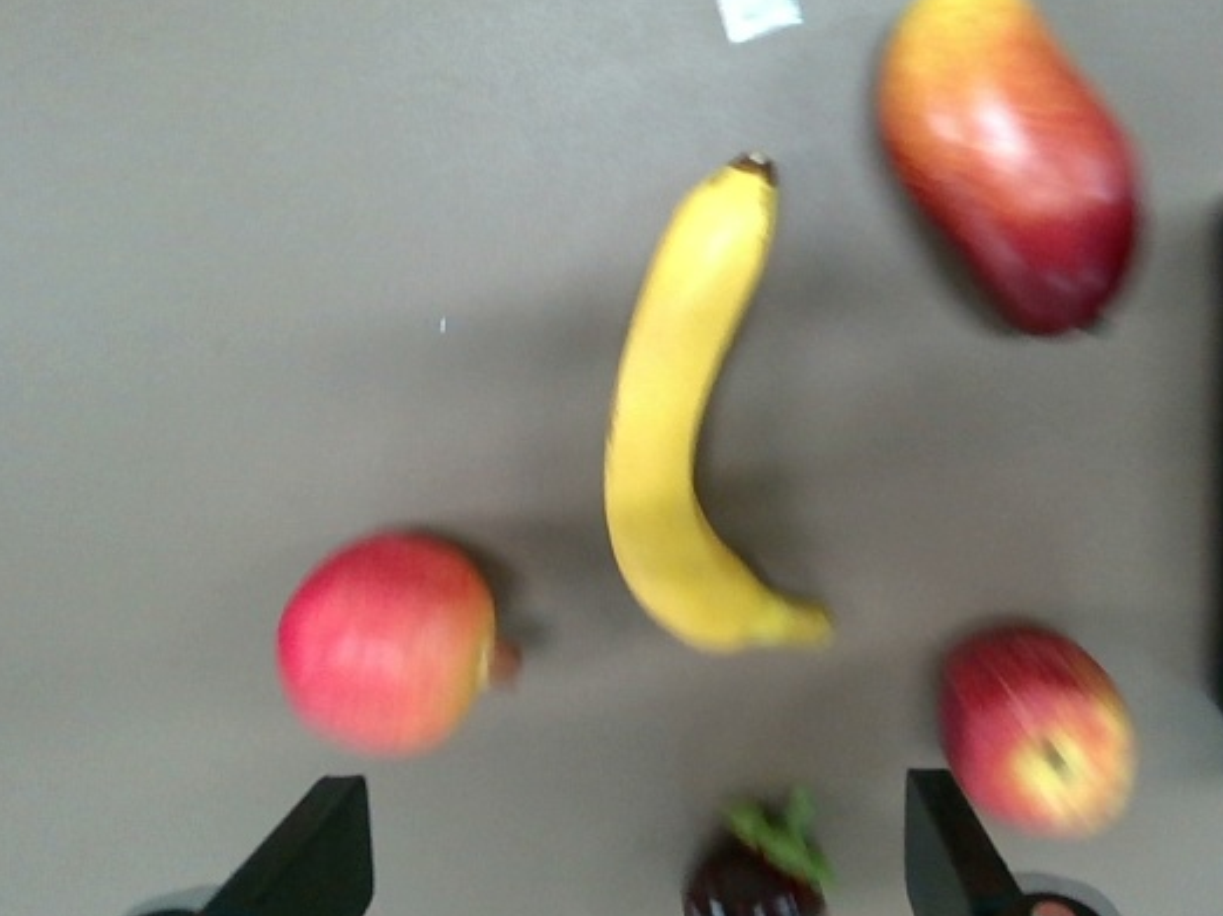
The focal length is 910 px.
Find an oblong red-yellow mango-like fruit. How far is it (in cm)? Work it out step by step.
Location: (1008, 148)
Endpoints: (907, 7), (1112, 296)
Size in pixels = sqrt((1112 - 907)^2 + (296 - 7)^2) = 354 px
Physical size: about 11.1 cm
Distance from the camera = focal length * physical size / size in pixels = 910 * 11.1 / 354 = 28.5 cm
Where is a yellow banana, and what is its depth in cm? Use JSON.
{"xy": [689, 582], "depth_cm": 33.9}
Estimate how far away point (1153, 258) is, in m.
0.333
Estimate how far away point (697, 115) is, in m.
0.316
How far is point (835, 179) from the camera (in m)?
0.324
